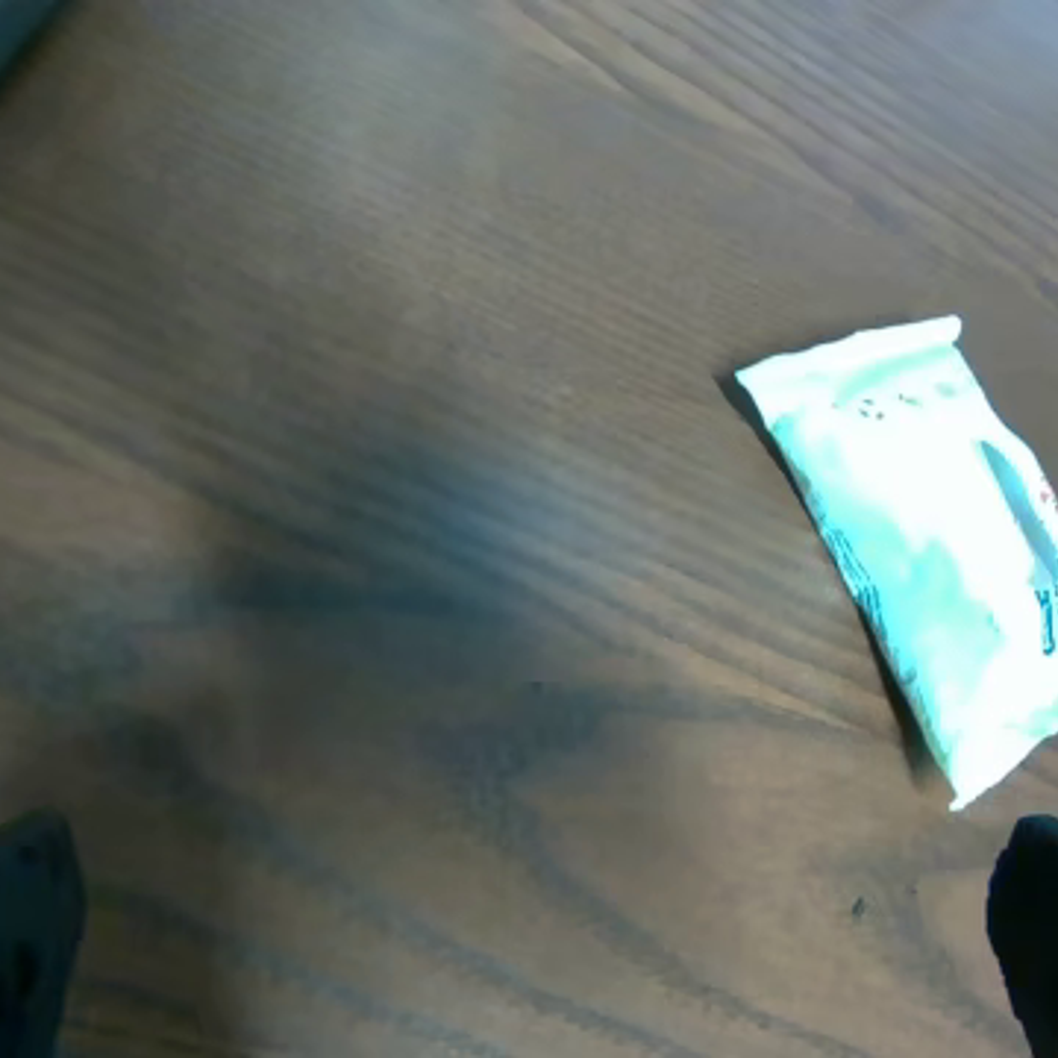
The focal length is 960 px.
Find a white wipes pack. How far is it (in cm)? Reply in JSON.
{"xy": [938, 515], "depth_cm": 24.5}
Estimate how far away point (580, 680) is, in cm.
21.9
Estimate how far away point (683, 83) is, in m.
0.30
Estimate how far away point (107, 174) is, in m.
0.21
